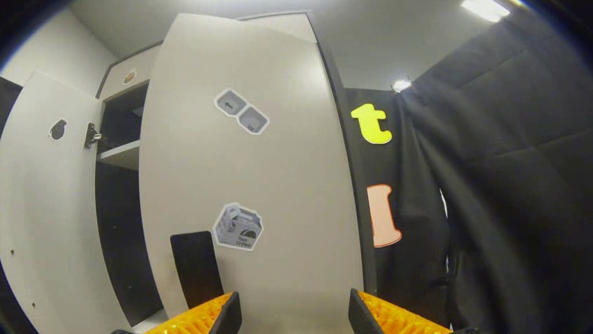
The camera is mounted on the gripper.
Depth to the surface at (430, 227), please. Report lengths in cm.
~87.1 cm

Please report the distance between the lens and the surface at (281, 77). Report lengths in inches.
~12.1 in

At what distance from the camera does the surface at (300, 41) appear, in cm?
~33.9 cm

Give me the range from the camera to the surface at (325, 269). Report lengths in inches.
~9.6 in

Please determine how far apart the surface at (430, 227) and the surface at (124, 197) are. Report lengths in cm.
~115.8 cm

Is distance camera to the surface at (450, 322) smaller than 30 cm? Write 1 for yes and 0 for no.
0

